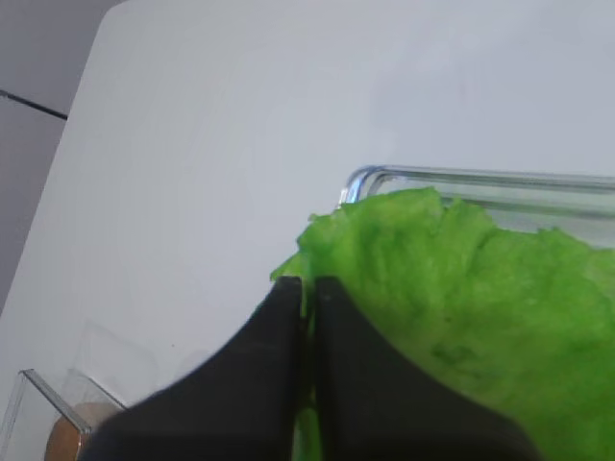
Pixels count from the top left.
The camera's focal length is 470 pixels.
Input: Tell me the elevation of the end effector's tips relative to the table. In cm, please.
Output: 10.2
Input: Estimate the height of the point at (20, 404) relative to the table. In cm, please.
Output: 4.6
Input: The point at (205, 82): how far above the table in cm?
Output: 0.0
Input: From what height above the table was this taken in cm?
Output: 19.3
